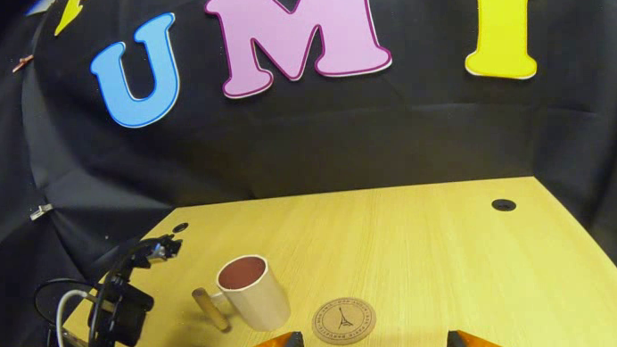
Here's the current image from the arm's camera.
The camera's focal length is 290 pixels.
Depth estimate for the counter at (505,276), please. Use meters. Approx. 0.312 meters
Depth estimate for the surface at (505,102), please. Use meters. Approx. 0.496 meters
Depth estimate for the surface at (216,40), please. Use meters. Approx. 0.565 meters
